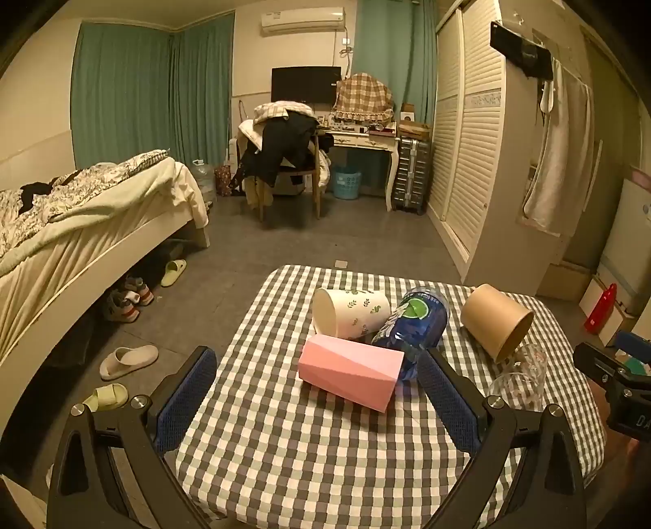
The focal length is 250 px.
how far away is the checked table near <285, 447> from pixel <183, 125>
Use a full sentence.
Measured point to point, pixel <183, 125> and the checked table near <285, 447> are 381.7 centimeters apart.
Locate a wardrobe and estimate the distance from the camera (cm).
<477, 163>, 122.4 centimeters
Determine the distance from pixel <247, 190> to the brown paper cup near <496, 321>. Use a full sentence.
The distance separating pixel <247, 190> and the brown paper cup near <496, 321> is roughly 200.0 centimeters.
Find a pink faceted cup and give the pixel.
<350, 372>
